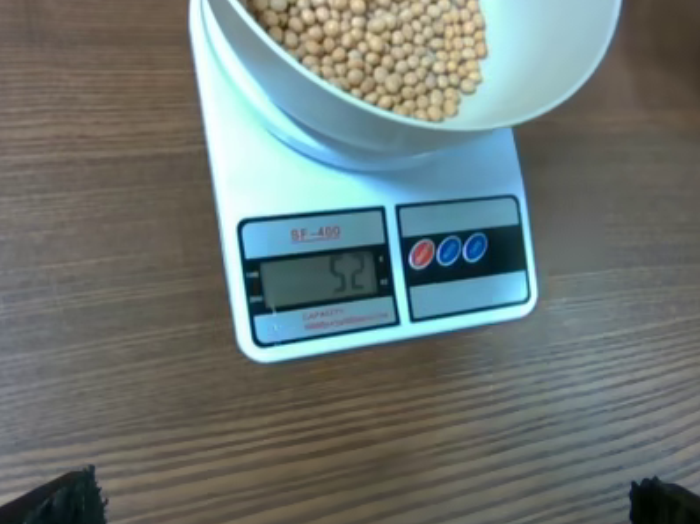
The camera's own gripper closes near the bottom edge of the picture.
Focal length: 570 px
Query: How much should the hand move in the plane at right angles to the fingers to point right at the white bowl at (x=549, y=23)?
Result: Right 0.073 m / up 0.074 m
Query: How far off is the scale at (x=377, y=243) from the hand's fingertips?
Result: ~0.178 m
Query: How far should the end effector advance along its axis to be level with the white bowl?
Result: ~0.203 m
